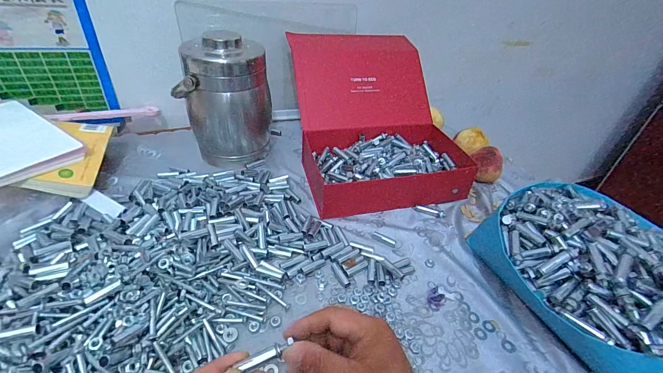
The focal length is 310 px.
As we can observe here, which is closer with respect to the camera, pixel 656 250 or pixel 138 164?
pixel 656 250

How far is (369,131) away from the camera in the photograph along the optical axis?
67.1 centimetres

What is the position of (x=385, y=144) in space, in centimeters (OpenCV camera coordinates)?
(11.2, -8.7, 65.1)

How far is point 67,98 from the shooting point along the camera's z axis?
2.106ft

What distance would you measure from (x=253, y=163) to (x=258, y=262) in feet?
0.851

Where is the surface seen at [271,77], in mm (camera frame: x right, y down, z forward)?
(-154, -281, 806)

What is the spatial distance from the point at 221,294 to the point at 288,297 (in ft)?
0.284

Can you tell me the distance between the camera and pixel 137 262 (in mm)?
401

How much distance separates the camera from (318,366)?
0.259 metres

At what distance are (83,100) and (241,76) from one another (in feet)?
1.197

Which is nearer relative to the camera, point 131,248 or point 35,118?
point 131,248

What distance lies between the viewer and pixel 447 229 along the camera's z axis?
541 mm

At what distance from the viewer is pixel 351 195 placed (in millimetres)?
560

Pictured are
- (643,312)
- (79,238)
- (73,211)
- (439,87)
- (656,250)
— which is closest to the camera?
(643,312)

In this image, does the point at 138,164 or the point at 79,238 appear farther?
the point at 138,164

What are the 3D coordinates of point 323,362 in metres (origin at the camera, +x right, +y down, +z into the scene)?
(-0.006, 0.146, 0.260)

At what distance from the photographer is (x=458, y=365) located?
37.4cm

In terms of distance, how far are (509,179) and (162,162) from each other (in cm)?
74.0

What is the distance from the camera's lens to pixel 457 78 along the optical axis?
3.451 ft

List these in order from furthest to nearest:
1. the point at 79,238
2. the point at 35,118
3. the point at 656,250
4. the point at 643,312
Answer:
the point at 35,118 > the point at 79,238 > the point at 656,250 > the point at 643,312

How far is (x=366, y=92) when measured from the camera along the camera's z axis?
679 millimetres

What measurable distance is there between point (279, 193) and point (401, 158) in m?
0.240

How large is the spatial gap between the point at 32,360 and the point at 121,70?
55.3 centimetres
